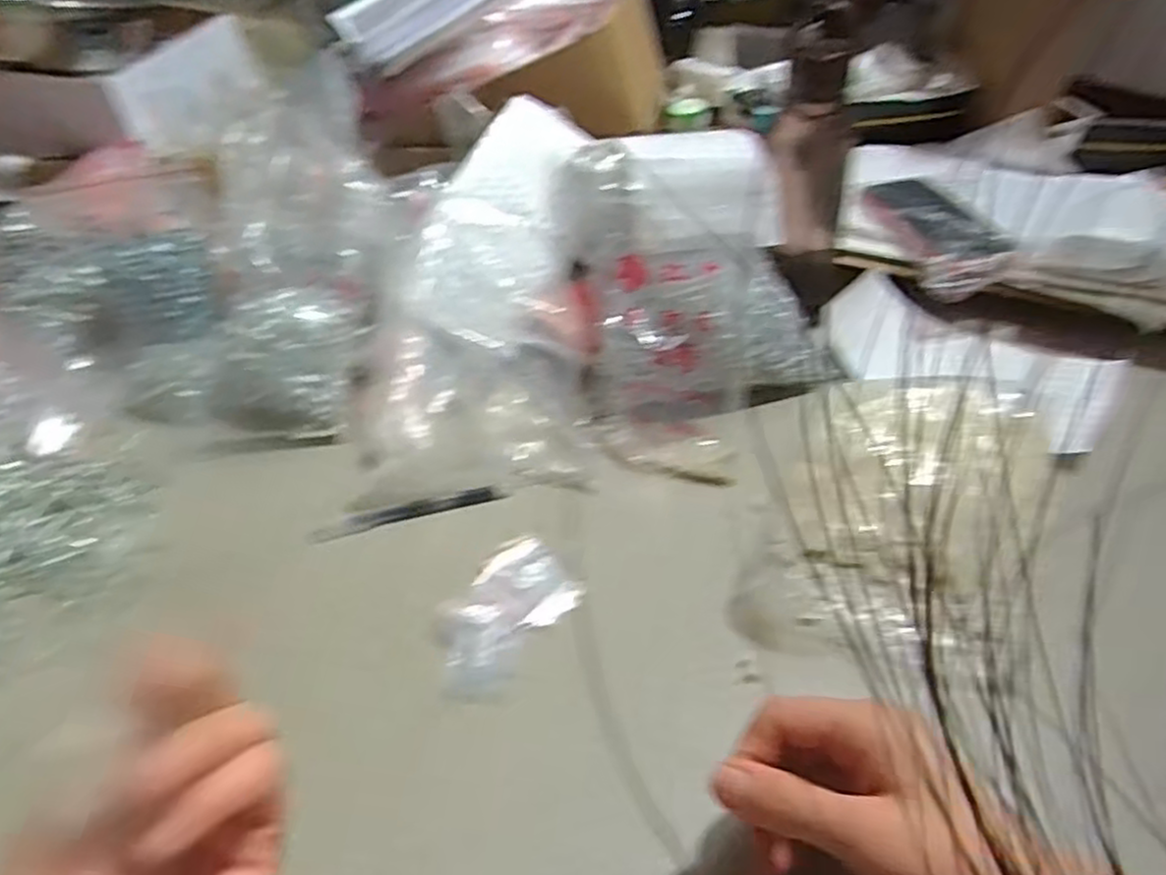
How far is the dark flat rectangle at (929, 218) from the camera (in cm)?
70.3
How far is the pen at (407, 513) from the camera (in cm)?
55.3
